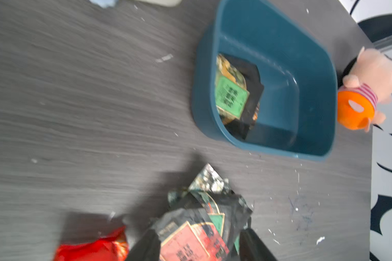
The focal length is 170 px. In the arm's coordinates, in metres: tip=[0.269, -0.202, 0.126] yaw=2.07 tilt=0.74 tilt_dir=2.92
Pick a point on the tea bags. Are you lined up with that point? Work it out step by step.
Tea bags: at (207, 207)
Spot straight below the gripper: (143, 198)
Offset right in the image ≈ 0.061 m
Offset up in the image ≈ -0.009 m
Image right, in the arm's axes = (cos(yaw), sin(yaw)) = (cos(2.07), sin(2.07)) = (-0.479, 0.878)
Image up, in the arm's axes = (-sin(yaw), cos(yaw)) = (-0.878, -0.479)
Move = offset right × image right + offset up × image up = 0.061 × (-0.479, 0.878) + (-0.009) × (-0.878, -0.479) = (-0.021, 0.058) m
Target = tip + move = (0.269, -0.202) + (-0.021, 0.058) = (0.248, -0.144) m
Length of the move = √((-0.021)² + 0.058²) = 0.062 m
Lined up (within 0.02 m)? 0.062 ≥ 0.02, so no
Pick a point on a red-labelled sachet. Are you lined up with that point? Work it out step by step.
Red-labelled sachet: at (186, 252)
Spot straight below the gripper: (143, 198)
Offset right in the image ≈ 0.035 m
Offset up in the image ≈ -0.049 m
Image right, in the arm's axes = (cos(yaw), sin(yaw)) = (cos(2.07), sin(2.07)) = (-0.479, 0.878)
Image up, in the arm's axes = (-sin(yaw), cos(yaw)) = (-0.878, -0.479)
Move = offset right × image right + offset up × image up = 0.035 × (-0.479, 0.878) + (-0.049) × (-0.878, -0.479) = (0.026, 0.054) m
Target = tip + move = (0.269, -0.202) + (0.026, 0.054) = (0.295, -0.148) m
Length of the move = √(0.026² + 0.054²) = 0.060 m
Lined up (within 0.02 m)? 0.060 ≥ 0.02, so no
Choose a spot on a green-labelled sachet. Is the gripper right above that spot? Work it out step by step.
Green-labelled sachet: at (230, 97)
Spot straight below the gripper: (143, 198)
Offset right in the image ≈ 0.098 m
Offset up in the image ≈ 0.113 m
Image right, in the arm's axes = (cos(yaw), sin(yaw)) = (cos(2.07), sin(2.07)) = (-0.479, 0.878)
Image up, in the arm's axes = (-sin(yaw), cos(yaw)) = (-0.878, -0.479)
Move = offset right × image right + offset up × image up = 0.098 × (-0.479, 0.878) + 0.113 × (-0.878, -0.479) = (-0.146, 0.032) m
Target = tip + move = (0.269, -0.202) + (-0.146, 0.032) = (0.123, -0.170) m
Length of the move = √((-0.146)² + 0.032²) = 0.149 m
Lined up (within 0.02 m)? 0.149 ≥ 0.02, so no
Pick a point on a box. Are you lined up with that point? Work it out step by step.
Box: at (319, 81)
Spot straight below the gripper: (143, 198)
Offset right in the image ≈ 0.277 m
Offset up in the image ≈ 0.159 m
Image right, in the arm's axes = (cos(yaw), sin(yaw)) = (cos(2.07), sin(2.07)) = (-0.479, 0.878)
Image up, in the arm's axes = (-sin(yaw), cos(yaw)) = (-0.878, -0.479)
Move = offset right × image right + offset up × image up = 0.277 × (-0.479, 0.878) + 0.159 × (-0.878, -0.479) = (-0.272, 0.167) m
Target = tip + move = (0.269, -0.202) + (-0.272, 0.167) = (-0.003, -0.035) m
Length of the move = √((-0.272)² + 0.167²) = 0.319 m
Lined up (within 0.02 m)? 0.319 ≥ 0.02, so no
